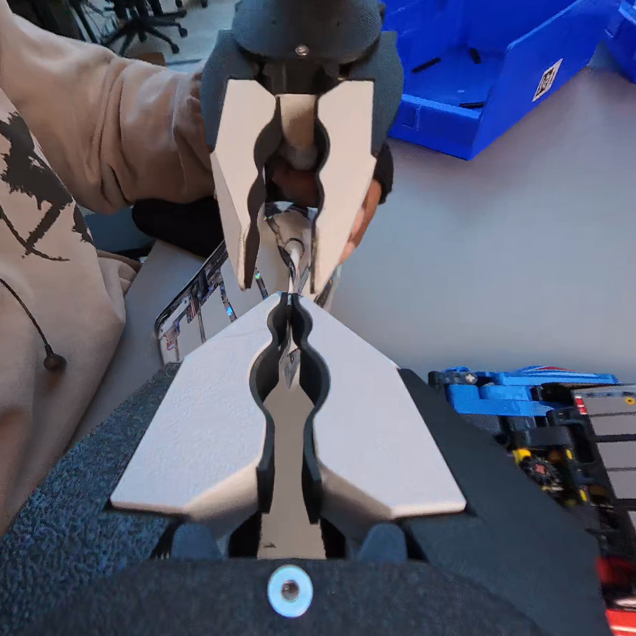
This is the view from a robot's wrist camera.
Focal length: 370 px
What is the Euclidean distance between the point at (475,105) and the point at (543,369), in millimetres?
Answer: 389
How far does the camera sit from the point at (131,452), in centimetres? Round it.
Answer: 7
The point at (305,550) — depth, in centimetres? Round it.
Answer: 19
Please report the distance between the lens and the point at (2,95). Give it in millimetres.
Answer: 275
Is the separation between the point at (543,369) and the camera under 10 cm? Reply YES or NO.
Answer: NO.
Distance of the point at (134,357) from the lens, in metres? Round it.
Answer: 0.28
